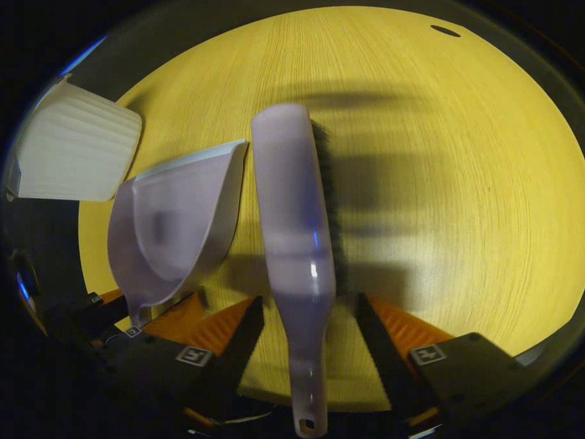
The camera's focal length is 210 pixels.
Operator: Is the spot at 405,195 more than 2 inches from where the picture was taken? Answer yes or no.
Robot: yes
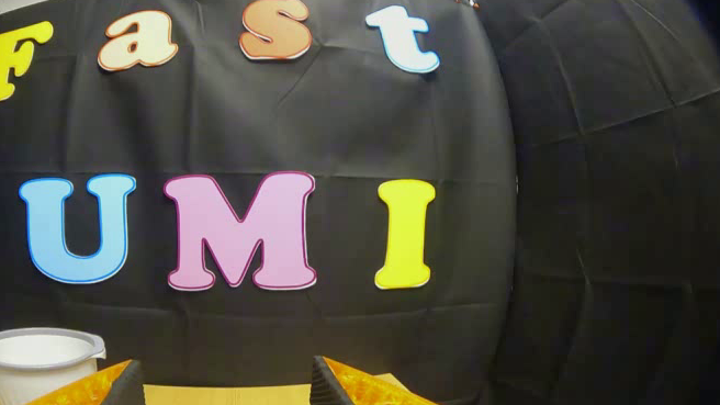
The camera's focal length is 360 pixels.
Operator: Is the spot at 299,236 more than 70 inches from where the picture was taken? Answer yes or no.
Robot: no
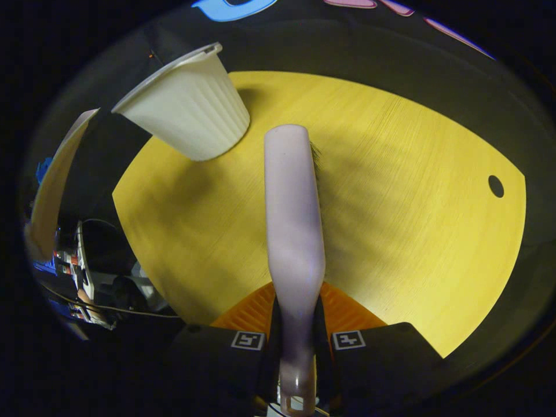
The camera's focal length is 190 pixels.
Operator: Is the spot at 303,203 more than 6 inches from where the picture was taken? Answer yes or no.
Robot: no
